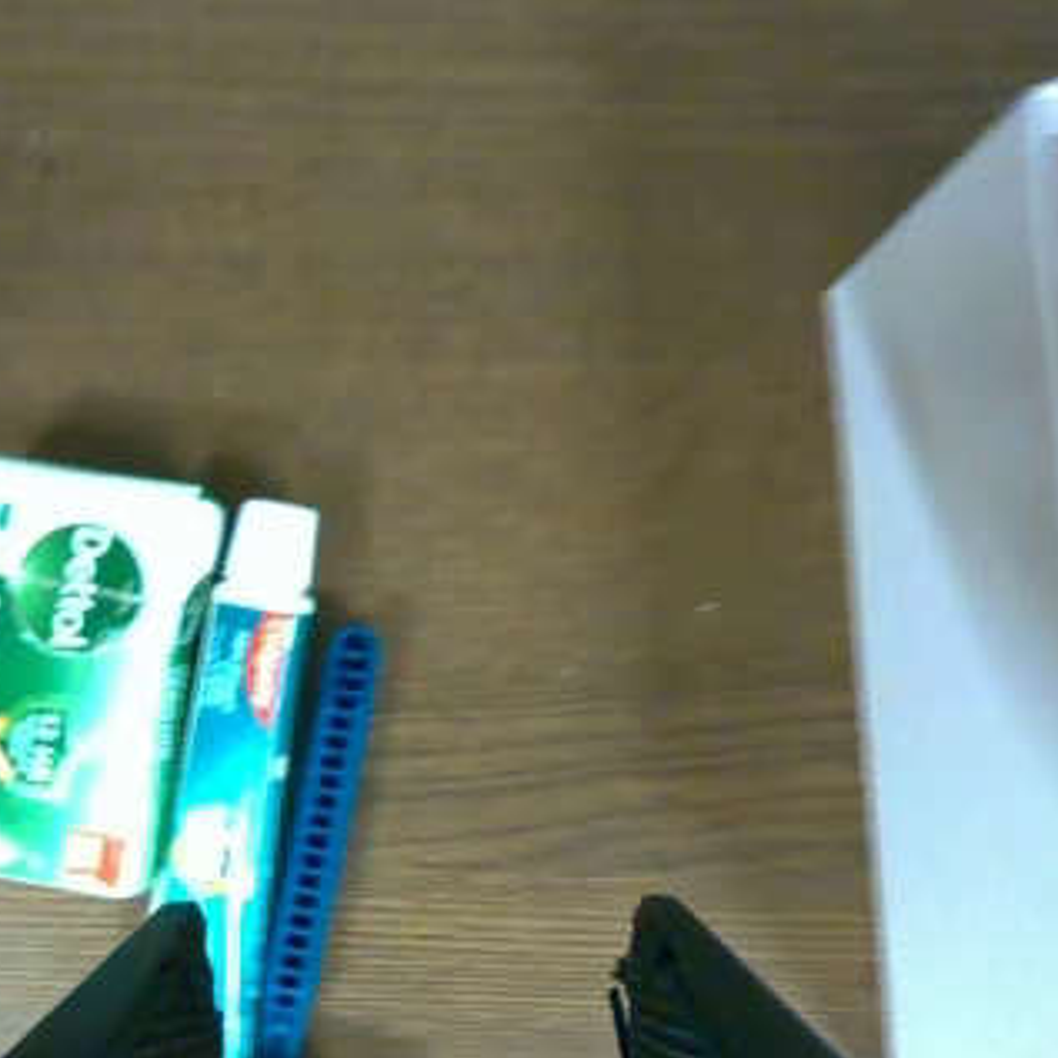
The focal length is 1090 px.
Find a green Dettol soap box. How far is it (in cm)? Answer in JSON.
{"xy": [81, 552], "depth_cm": 22.7}
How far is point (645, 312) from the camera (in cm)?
25.9
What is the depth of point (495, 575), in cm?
25.5
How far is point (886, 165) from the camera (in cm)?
26.1
